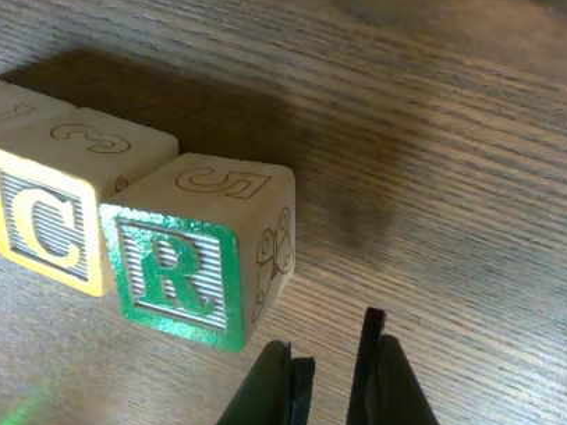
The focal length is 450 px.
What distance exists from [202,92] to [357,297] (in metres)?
0.062

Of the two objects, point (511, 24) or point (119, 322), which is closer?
point (511, 24)

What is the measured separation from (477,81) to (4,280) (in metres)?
0.168

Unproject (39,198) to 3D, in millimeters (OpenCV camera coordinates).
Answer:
(-50, -3, 95)

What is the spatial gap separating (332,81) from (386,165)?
0.82 inches

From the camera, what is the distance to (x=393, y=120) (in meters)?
0.091

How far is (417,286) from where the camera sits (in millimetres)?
106

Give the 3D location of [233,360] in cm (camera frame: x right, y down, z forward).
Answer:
(-1.5, 4.6, 14.2)

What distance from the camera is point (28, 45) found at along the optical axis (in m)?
0.116

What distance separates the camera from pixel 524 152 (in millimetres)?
84

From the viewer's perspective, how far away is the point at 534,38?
2.97 inches

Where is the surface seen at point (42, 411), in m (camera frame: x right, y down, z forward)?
(-0.106, 0.088, 0.204)

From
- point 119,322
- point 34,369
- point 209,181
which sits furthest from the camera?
point 34,369

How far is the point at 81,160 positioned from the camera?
94 mm

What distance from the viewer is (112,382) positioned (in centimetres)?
17.3

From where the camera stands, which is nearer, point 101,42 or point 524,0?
point 524,0

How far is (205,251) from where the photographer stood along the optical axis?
84 mm

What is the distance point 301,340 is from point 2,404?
0.559ft

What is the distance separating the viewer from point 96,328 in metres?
0.160

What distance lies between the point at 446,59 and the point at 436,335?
2.59 inches

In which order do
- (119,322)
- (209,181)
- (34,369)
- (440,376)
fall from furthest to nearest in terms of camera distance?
(34,369) → (119,322) → (440,376) → (209,181)

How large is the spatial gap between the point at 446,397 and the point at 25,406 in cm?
18.6
